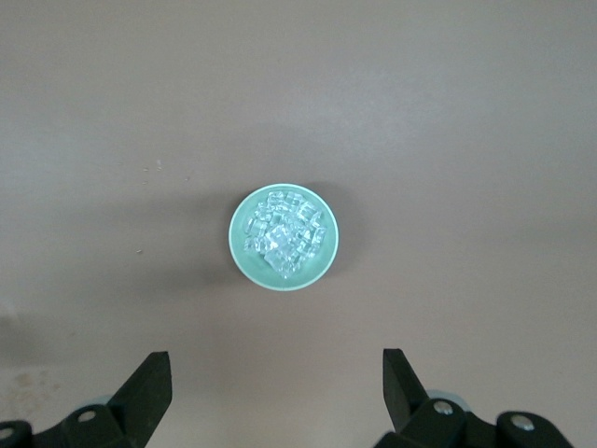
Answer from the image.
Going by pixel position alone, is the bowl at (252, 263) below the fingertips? no
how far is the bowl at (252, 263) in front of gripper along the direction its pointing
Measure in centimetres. 29.6
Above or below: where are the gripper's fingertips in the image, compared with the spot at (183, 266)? below
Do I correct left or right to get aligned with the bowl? left
